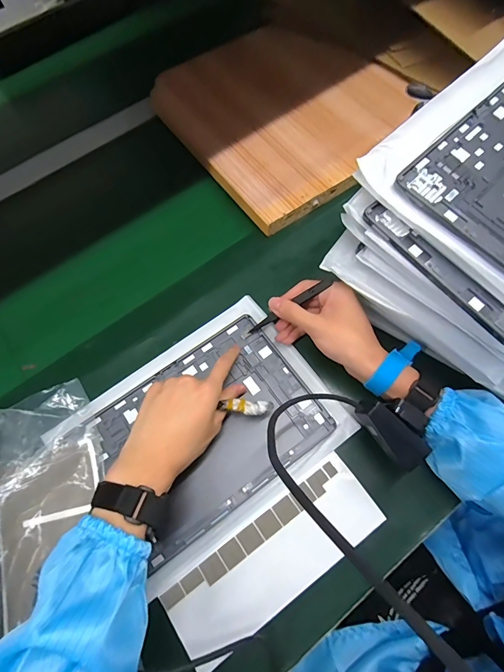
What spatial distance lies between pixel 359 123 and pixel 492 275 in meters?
0.35

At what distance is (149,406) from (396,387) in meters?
0.24

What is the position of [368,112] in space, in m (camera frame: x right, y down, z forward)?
(0.171, -0.331, 0.540)

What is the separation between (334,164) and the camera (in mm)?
500

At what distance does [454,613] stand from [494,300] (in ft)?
1.15

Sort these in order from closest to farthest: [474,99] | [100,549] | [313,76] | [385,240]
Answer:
[100,549]
[385,240]
[474,99]
[313,76]

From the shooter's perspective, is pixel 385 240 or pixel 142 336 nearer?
pixel 385 240

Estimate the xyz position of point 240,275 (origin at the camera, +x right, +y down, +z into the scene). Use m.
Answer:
(-0.015, -0.081, 0.486)

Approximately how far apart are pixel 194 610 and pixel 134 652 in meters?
0.11

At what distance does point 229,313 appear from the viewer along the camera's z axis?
0.45 m

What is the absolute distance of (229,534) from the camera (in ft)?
1.18

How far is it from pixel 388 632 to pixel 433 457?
0.24m

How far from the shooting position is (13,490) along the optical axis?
35.6 centimetres

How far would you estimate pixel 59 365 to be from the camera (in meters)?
0.44

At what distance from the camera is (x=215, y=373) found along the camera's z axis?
14.25 inches

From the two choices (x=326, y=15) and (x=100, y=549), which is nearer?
(x=100, y=549)

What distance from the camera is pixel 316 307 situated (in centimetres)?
40.9

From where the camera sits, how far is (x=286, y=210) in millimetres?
476

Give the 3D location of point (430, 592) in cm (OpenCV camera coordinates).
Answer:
(21.5, 30.9, 43.9)

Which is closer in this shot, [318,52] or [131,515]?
[131,515]

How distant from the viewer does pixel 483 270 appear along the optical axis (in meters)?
0.30

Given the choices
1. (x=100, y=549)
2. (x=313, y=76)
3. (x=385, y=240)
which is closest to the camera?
(x=100, y=549)

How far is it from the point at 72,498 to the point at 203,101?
578 millimetres
